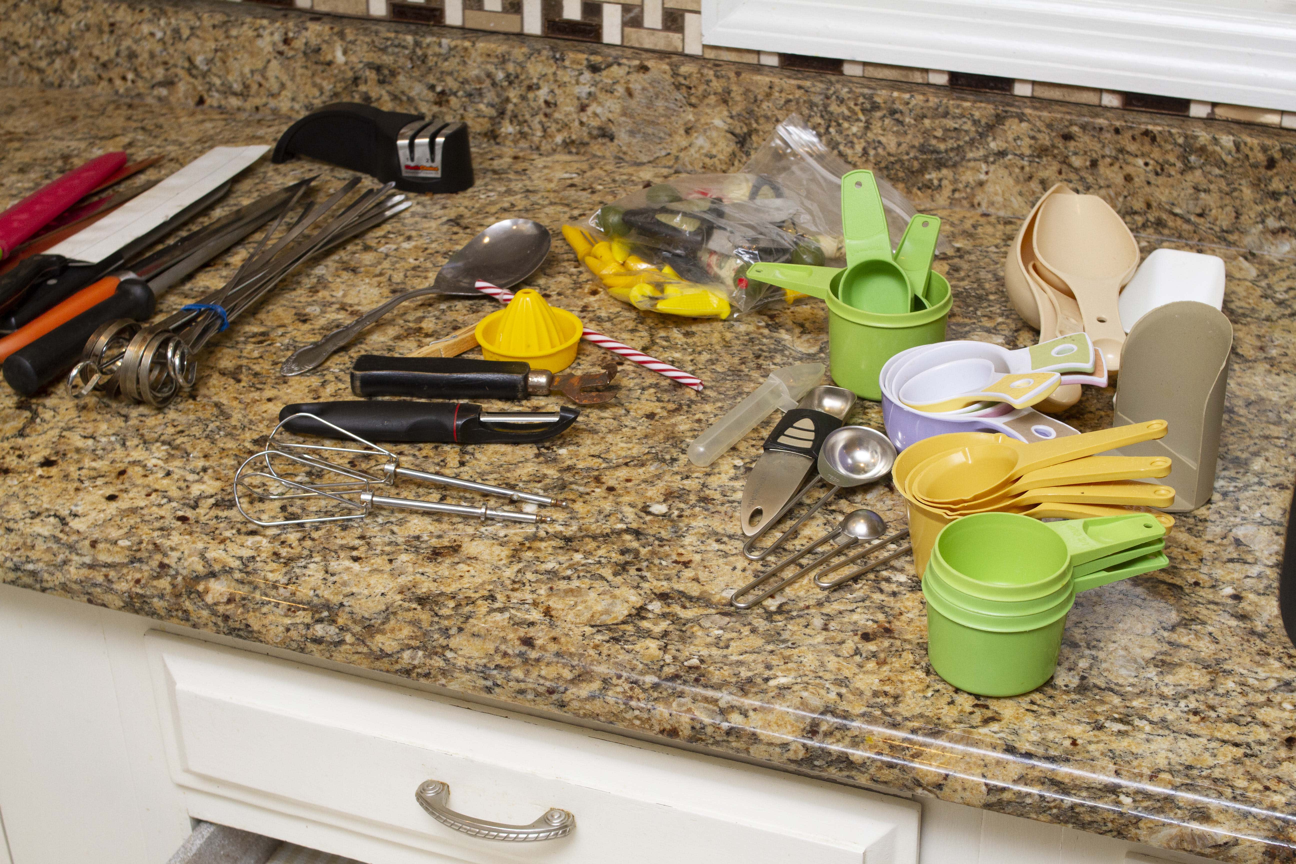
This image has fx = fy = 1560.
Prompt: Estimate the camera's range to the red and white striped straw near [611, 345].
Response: 111.8 centimetres

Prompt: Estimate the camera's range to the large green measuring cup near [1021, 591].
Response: 80.3 centimetres

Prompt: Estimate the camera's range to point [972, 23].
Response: 126.5 centimetres

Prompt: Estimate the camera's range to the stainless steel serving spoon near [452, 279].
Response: 119.2 centimetres

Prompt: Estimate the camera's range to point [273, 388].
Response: 109.0 centimetres

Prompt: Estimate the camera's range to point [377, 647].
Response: 90.3 centimetres

